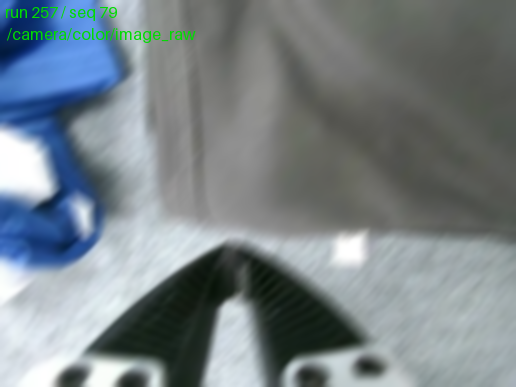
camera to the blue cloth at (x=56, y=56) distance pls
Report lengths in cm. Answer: 14
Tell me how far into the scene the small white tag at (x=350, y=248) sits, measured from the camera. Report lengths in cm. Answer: 18
